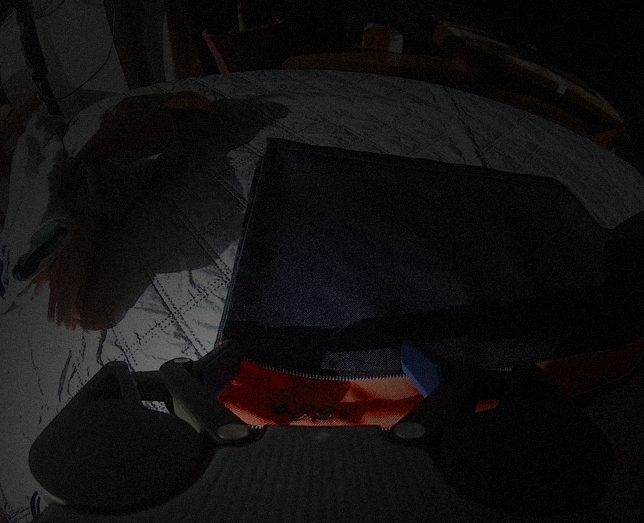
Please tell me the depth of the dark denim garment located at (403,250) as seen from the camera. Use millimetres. About 226 mm
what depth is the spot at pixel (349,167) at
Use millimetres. About 259 mm
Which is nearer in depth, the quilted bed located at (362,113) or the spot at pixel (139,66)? The quilted bed located at (362,113)
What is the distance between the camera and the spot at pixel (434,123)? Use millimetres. About 327 mm
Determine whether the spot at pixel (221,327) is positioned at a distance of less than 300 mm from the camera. Yes
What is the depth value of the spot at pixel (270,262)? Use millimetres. About 216 mm
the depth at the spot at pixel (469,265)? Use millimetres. About 220 mm
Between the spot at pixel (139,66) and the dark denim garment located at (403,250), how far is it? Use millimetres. About 1069 mm
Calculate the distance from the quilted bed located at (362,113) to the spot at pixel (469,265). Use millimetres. About 228 mm
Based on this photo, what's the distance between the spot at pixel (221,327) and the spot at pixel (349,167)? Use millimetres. About 175 mm
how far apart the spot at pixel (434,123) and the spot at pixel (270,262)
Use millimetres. About 279 mm
